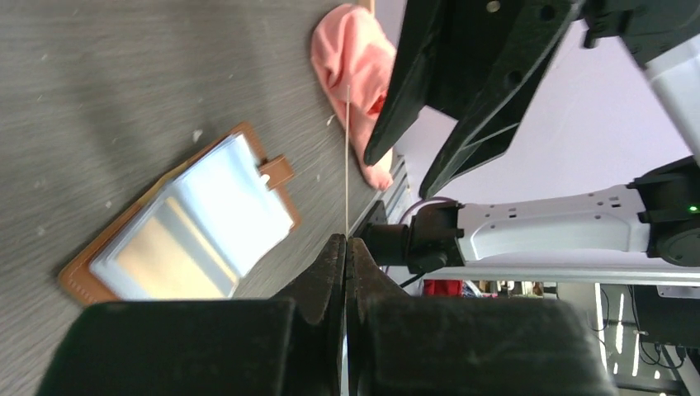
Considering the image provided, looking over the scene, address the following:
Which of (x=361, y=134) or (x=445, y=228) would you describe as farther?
(x=361, y=134)

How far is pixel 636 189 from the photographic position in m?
0.387

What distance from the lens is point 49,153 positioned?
173mm

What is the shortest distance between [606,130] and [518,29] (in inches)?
23.92

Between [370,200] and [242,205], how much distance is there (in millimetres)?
333

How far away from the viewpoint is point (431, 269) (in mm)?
468

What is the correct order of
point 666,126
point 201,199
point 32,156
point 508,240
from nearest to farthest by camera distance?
point 32,156
point 201,199
point 508,240
point 666,126

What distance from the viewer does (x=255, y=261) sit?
0.287 m

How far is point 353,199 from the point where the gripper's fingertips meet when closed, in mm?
376

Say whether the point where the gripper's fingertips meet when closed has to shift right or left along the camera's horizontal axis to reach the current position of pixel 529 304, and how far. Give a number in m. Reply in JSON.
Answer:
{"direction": "right", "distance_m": 0.019}

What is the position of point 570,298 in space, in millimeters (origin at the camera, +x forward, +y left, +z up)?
(889, -555, -246)

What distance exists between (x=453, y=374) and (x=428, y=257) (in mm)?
447

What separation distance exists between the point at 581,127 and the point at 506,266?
326 mm

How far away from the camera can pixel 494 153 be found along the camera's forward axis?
23.5 cm

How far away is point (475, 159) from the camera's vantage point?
23.2cm

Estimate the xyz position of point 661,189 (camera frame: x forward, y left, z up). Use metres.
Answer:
(0.370, -0.328, 0.012)

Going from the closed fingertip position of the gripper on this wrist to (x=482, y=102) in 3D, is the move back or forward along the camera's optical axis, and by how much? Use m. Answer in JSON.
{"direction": "forward", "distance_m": 0.045}

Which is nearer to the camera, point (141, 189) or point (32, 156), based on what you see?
point (32, 156)

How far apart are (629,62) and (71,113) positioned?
0.758 meters

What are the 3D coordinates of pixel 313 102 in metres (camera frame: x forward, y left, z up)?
(0.426, 0.044, 0.117)

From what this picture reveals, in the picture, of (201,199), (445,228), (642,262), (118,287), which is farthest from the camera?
(642,262)

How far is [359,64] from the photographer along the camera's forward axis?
0.434 m

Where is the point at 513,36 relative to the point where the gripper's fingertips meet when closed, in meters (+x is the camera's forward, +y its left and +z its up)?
(0.031, -0.086, 0.101)

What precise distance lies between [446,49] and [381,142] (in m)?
0.071

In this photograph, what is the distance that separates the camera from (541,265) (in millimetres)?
774

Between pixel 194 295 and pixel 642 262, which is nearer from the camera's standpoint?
pixel 194 295

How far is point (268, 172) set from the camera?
279mm
